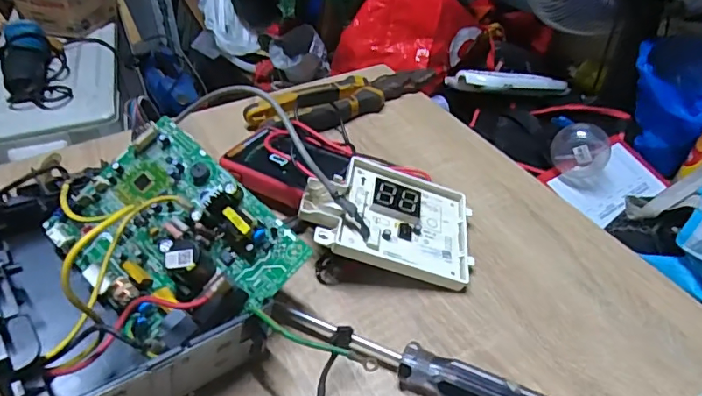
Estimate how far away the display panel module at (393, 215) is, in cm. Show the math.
Opposite edges: (299, 207), (475, 262)
Real size parallel to the image plane ≈ 14.7 cm
Size in the image = √((475 − 299)² + (262 − 207)²) = 184 px
Focal length ≈ 510 px
Distance from the camera = focal length × real size ÷ size in the image = 510 × 14.7 ÷ 184 = 40.7 cm
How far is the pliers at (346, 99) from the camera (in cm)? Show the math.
Opposite edges: (245, 123), (435, 76)
Real size parallel to the image plane ≈ 22.2 cm
Size in the image = √((435 − 245)² + (123 − 76)²) = 196 px
Distance from the camera = focal length × real size ÷ size in the image = 510 × 22.2 ÷ 196 = 57.8 cm
